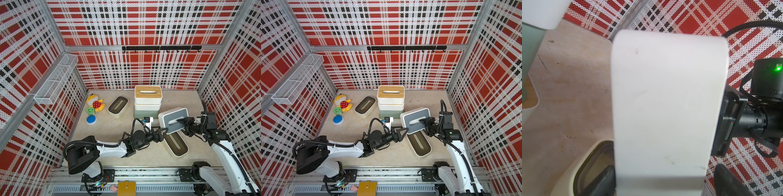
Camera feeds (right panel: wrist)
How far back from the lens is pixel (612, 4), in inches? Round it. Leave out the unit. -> 24
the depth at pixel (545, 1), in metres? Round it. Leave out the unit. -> 0.10
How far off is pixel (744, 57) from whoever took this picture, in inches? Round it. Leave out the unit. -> 18
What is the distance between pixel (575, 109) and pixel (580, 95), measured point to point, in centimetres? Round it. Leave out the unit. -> 5
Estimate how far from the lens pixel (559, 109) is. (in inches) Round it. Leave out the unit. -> 12
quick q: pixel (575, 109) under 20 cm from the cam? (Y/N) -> N
